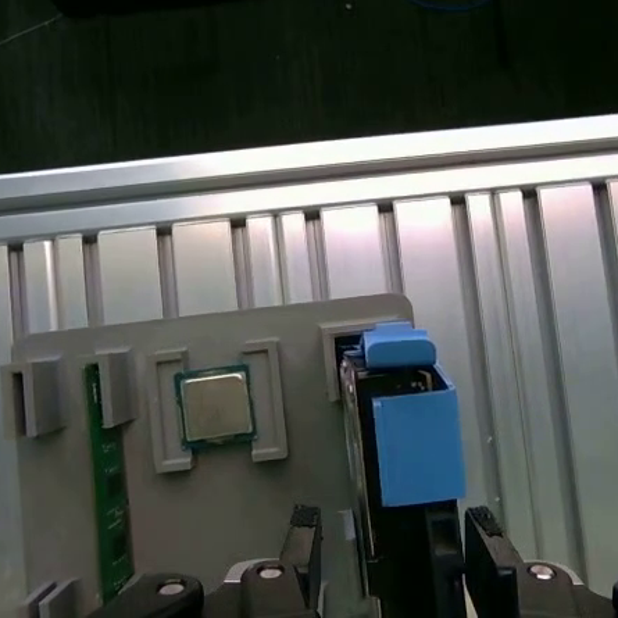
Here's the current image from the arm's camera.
Input: With the gripper opened to 1.8cm, will the square metal-capped processor chip fit between the fingers?
Output: no
Input: What's the range from the camera to the square metal-capped processor chip in cm? Reply in plain English.
Output: By my estimate, the square metal-capped processor chip is 26.6cm from the camera.
Input: Let me know the depth of the green circuit strip. I need it in cm. Reply in plain English.
Output: The image puts the green circuit strip at a depth of 26.0cm.
